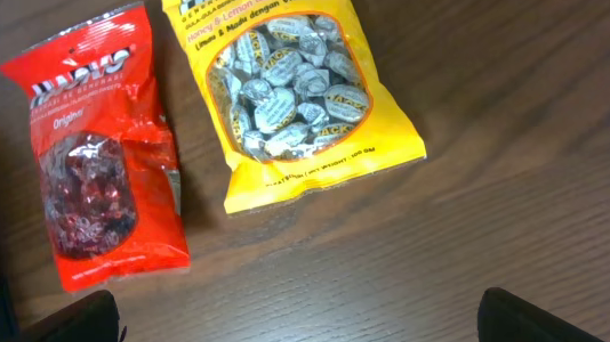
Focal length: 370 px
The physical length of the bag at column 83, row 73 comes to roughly 16.1 centimeters.
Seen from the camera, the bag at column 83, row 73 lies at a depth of 24.1 centimeters.
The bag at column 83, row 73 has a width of 9.0 centimeters.
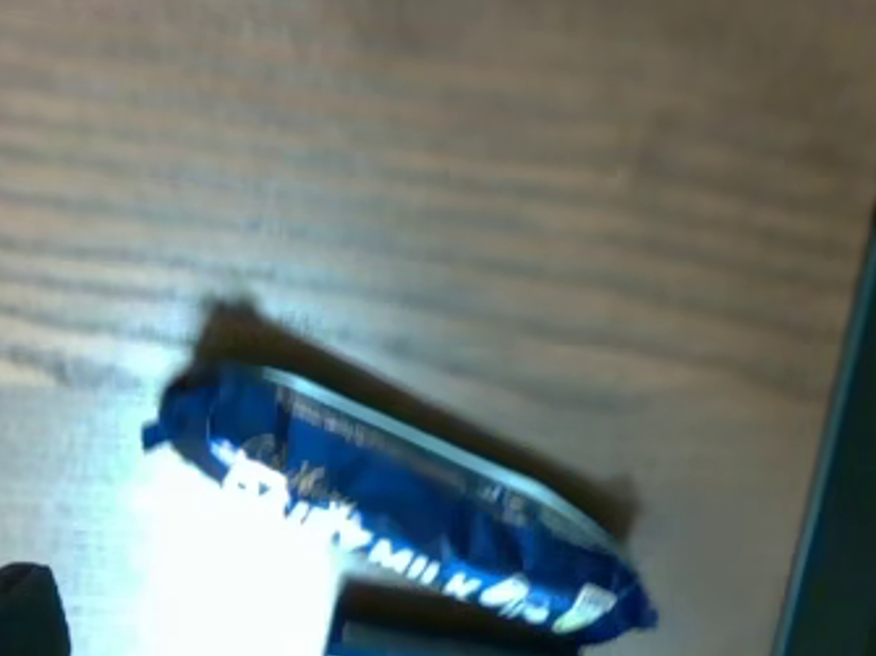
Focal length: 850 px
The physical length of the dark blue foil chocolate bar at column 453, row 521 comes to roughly 14.3 centimeters.
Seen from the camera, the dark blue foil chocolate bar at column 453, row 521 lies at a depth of 22.6 centimeters.
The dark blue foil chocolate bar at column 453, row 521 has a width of 3.7 centimeters.
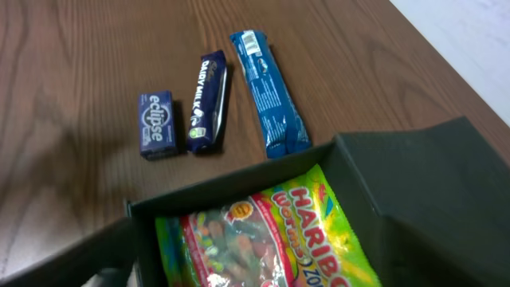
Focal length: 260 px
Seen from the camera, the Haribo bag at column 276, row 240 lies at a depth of 23.5 centimeters.
